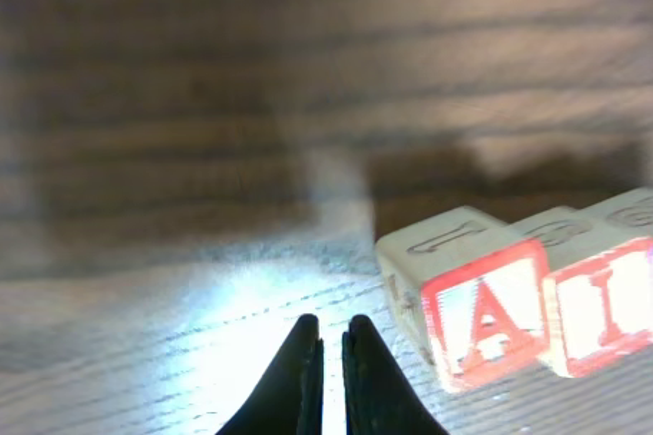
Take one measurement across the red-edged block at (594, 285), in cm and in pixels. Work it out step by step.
Actual size ~ 3.8 cm
Edges: (579, 213), (611, 361)
Apparent size = sqrt((611 - 579)**2 + (361 - 213)**2) = 151 px
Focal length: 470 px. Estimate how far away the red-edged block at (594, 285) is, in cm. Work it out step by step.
Distance from the camera = focal length * actual size / apparent size = 470 * 3.8 / 151 = 11.8 cm
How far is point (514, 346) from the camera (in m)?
0.106
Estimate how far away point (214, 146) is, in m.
0.112
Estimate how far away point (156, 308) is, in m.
0.115
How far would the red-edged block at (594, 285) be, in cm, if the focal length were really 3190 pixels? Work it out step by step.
Distance from the camera = focal length * actual size / apparent size = 3190 * 3.8 / 151 = 80.3 cm
